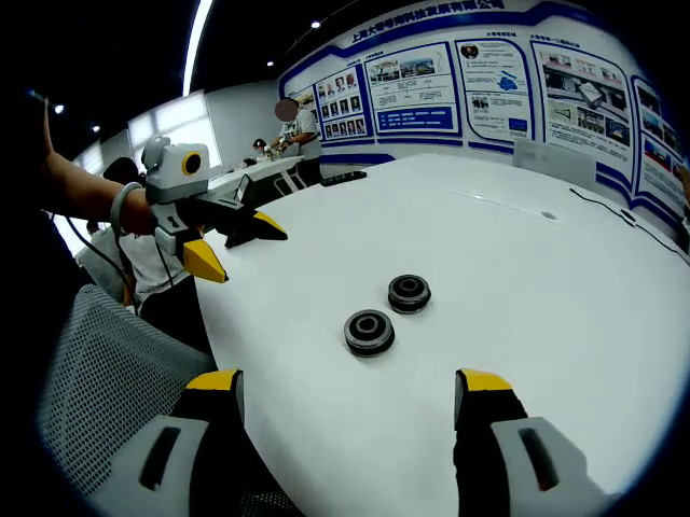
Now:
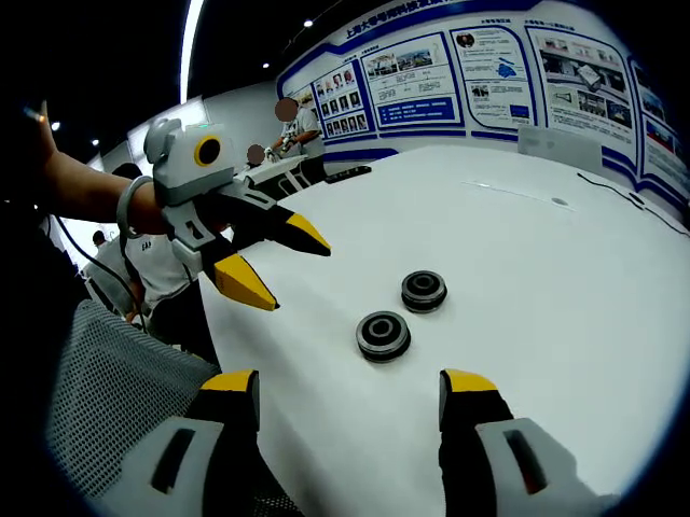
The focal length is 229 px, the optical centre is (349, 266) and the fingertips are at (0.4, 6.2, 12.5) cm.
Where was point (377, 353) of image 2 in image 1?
[363, 348]
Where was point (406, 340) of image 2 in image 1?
[390, 337]
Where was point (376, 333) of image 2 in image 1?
[363, 329]
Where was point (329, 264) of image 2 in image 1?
[316, 263]
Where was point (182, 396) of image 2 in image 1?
[176, 384]
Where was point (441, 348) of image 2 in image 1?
[425, 346]
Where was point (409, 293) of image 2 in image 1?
[394, 294]
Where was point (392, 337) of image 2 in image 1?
[378, 333]
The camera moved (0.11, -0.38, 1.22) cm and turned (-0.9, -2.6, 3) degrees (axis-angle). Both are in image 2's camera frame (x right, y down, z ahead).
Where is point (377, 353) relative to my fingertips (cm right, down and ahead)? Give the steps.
In image 1: (363, 348)
Lens distortion: too large to triangulate
Estimated depth ≈ 16.1 cm
Right of the camera ≈ 2.1 cm
Down from the camera ≈ 6.5 cm
From the fingertips = (right, down, depth) - fingertips = (2.1, 6.5, 16.1) - (0.4, 6.2, 12.5) = (1.7, 0.3, 3.6) cm
Between the fingers? no
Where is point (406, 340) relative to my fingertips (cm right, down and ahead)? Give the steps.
In image 1: (390, 337)
Lens distortion: small
Without the rotation = (390, 337) rotated by (0.9, 2.6, -3) degrees = (404, 331)
Shift in y = 331 - 340 = -9 px, too small to triangulate
Estimated depth ≈ 16.8 cm
Right of the camera ≈ 4.4 cm
Down from the camera ≈ 5.8 cm
From the fingertips = (right, down, depth) - fingertips = (4.4, 5.8, 16.8) - (0.4, 6.2, 12.5) = (4.0, -0.4, 4.3) cm
Between the fingers? no
